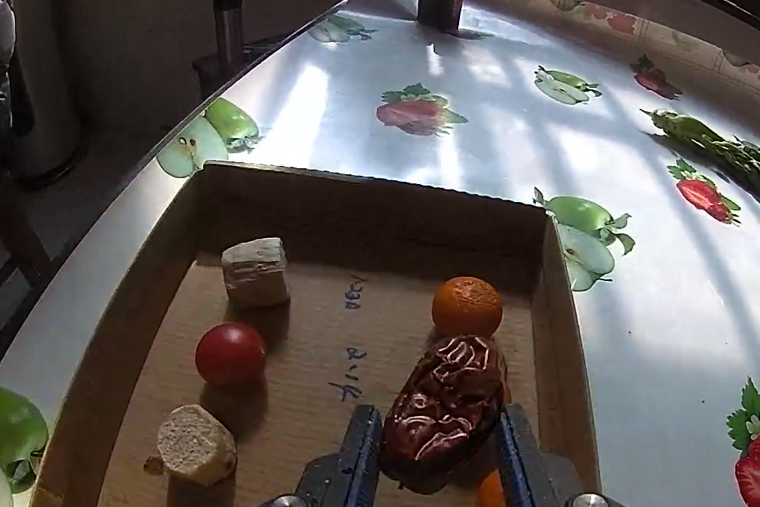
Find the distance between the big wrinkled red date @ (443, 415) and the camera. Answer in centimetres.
The camera is 11.6 cm from the big wrinkled red date @ (443, 415).

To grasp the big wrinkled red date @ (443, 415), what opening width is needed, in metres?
Around 0.026 m, I'd say.

